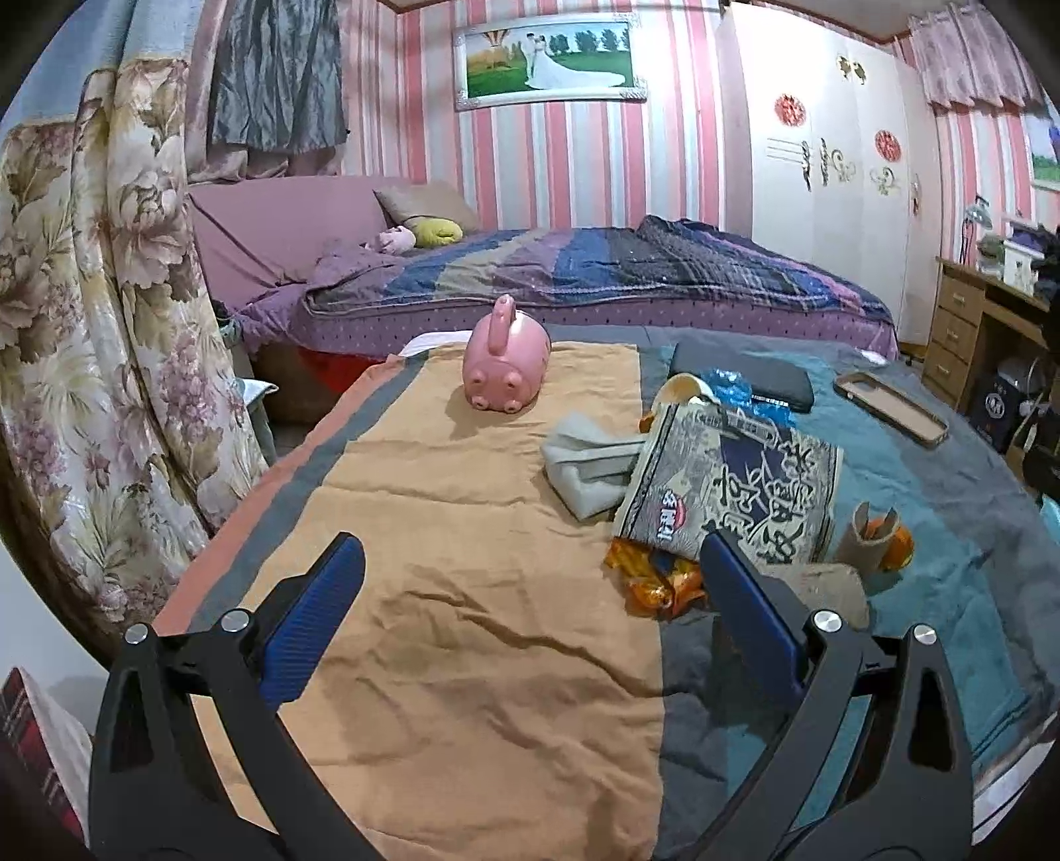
If the robot picked up the printed snack bag at (730,489), it would carry it to the pink piggy bank by moving it to the left in the frame.
the depth move for the printed snack bag at (730,489) to reach the pink piggy bank, relative to the camera, is farther
Seen from the camera, the offset of the printed snack bag at (730,489) from the folded grey cloth at (583,471) is 2.9 inches to the right, 0.2 inches down and 2.1 inches back.
